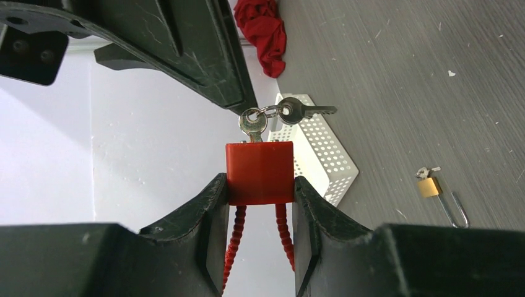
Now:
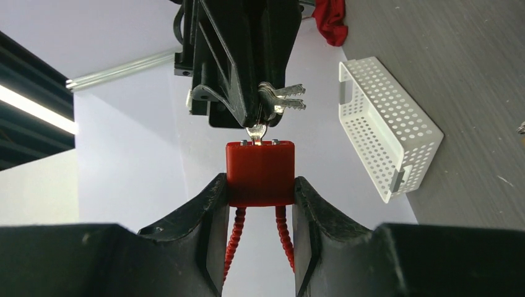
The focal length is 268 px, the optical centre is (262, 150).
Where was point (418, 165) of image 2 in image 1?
[336, 195]
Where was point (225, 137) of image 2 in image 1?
[149, 144]
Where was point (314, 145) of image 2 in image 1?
hidden
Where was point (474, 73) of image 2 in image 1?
[388, 125]
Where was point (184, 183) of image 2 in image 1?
[92, 192]
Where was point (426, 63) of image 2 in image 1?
[351, 110]
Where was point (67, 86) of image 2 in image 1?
out of view
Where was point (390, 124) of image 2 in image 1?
[319, 156]
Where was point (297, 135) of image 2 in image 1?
hidden
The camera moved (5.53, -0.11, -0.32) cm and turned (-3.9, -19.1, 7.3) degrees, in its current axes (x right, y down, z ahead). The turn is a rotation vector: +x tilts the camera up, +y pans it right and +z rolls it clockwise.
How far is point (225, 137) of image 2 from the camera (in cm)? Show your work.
Same point in image 1: (149, 144)
Lens distortion: small
Corrected for the turn = (149, 144) rotated by (3.9, 19.1, -7.3) degrees = (243, 135)
Parallax in x = 243 − 225 = 18 px
Pixels from centre = 243 − 262 = -19 px
Depth = (focal length × move right − pixels from centre × move ahead) ÷ parallax = (268 × 5.53 − (-19) × (-0.32)) ÷ 18 = (1482.04 − 6.08) ÷ 18 = 1475.96 ÷ 18 = 82.0 cm
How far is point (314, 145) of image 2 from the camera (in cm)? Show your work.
Same point in image 1: hidden, so can't triangulate
Estimated depth ≈ 78.2 cm
